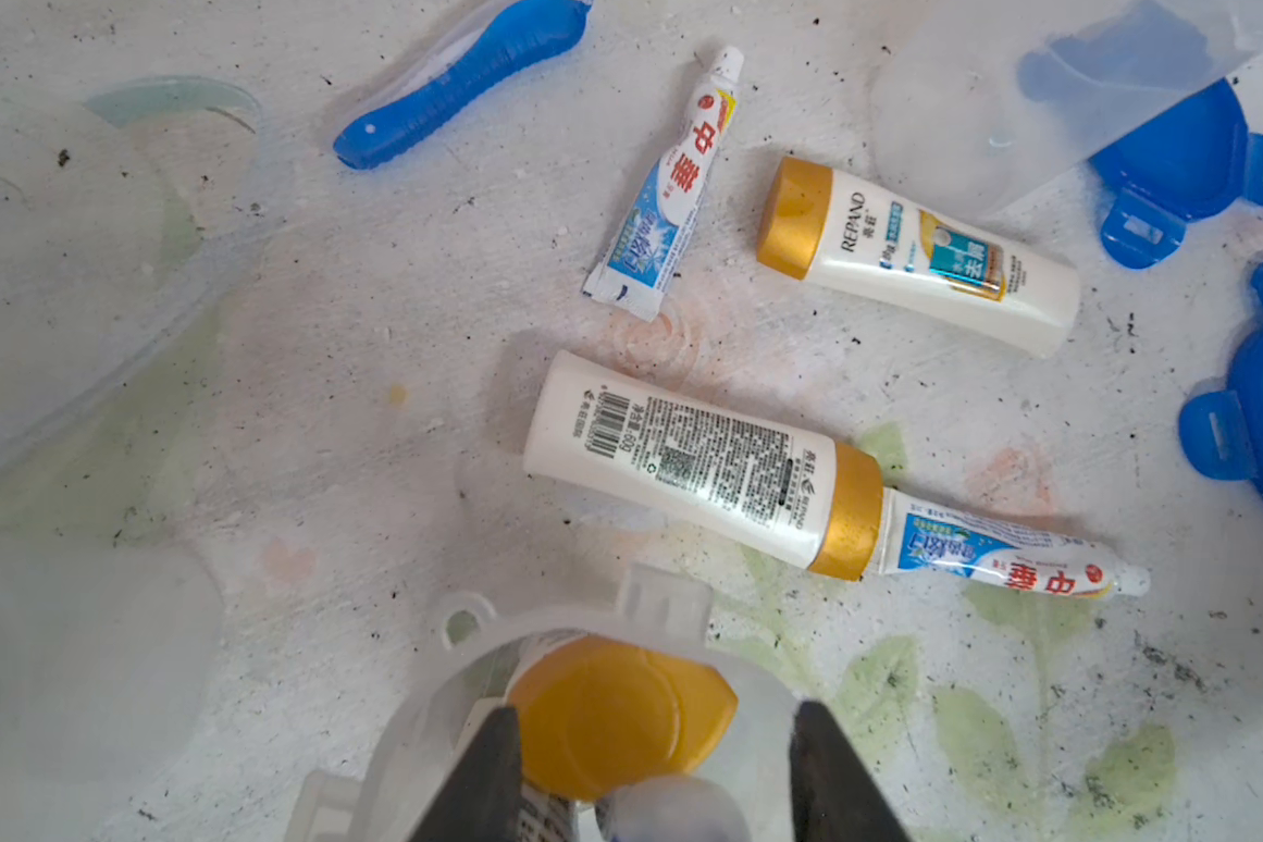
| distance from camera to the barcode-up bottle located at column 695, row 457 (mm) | 229 |
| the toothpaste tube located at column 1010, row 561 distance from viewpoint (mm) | 248 |
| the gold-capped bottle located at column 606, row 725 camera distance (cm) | 12.6 |
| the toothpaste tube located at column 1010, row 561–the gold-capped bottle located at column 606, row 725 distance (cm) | 17.6 |
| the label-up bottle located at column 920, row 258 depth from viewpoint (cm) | 25.9 |
